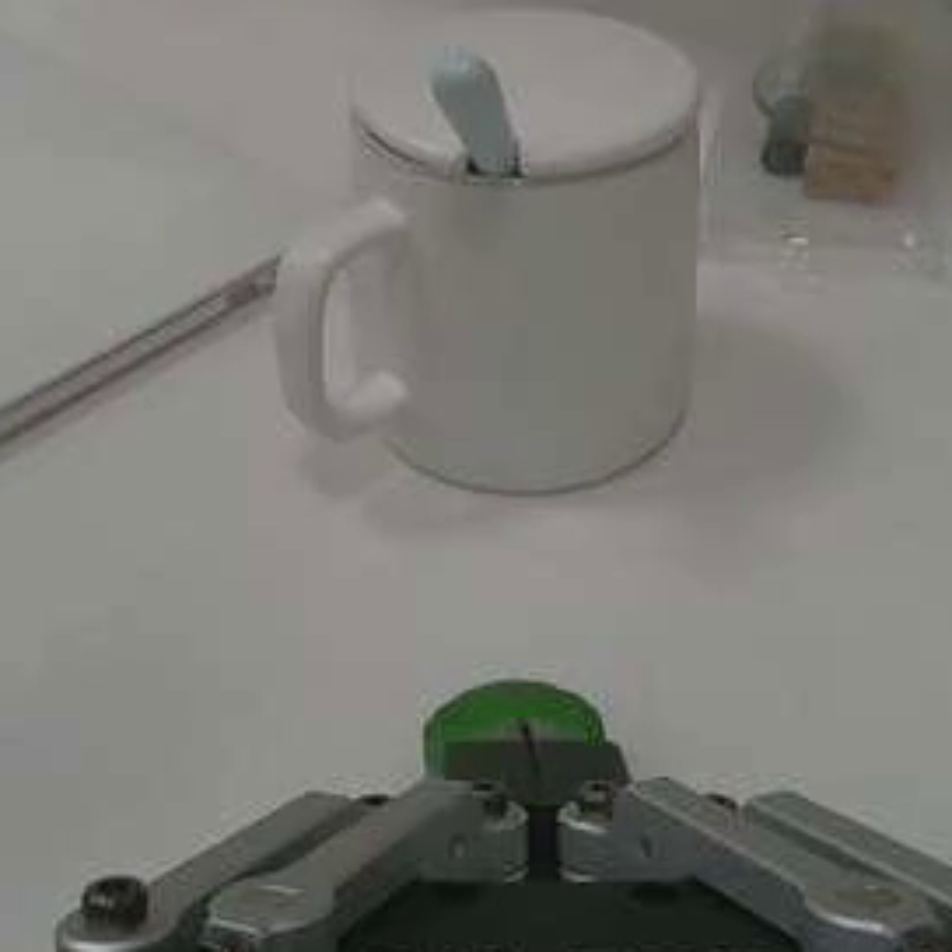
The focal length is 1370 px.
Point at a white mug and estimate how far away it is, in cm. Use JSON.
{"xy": [523, 229], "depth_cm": 31.1}
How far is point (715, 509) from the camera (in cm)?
35.6
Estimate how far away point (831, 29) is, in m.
0.537
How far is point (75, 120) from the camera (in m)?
0.504
